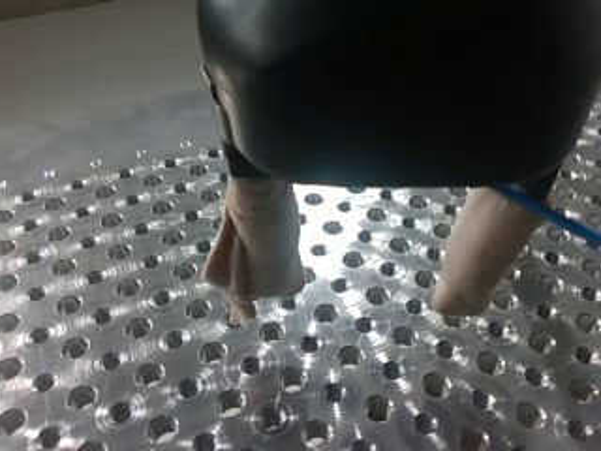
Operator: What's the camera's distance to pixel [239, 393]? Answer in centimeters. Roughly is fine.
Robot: 17 centimeters
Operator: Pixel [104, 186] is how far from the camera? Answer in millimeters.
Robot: 256 millimeters
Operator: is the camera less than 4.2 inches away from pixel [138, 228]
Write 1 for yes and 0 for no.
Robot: 0
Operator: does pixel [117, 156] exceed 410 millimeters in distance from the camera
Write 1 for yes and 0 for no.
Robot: 0
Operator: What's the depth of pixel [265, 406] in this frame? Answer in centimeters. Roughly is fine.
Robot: 17 centimeters
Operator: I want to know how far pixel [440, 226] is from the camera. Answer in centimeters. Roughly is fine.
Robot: 23 centimeters
